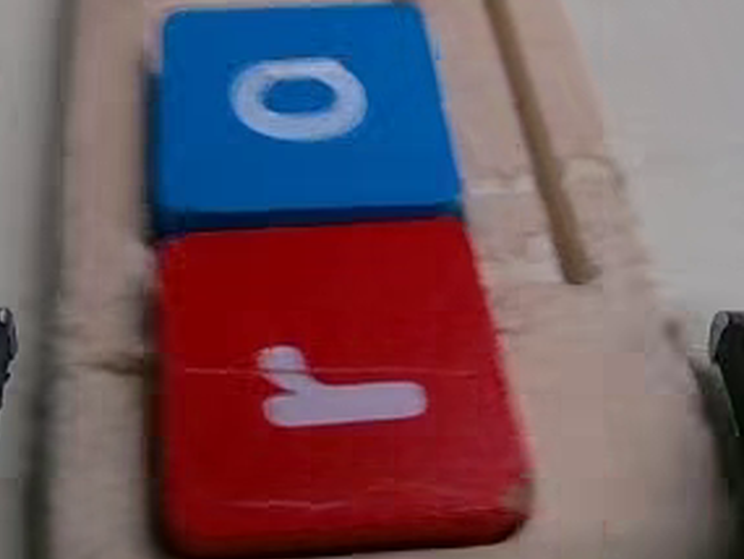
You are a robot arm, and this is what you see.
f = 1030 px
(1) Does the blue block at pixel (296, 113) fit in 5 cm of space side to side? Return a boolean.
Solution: True
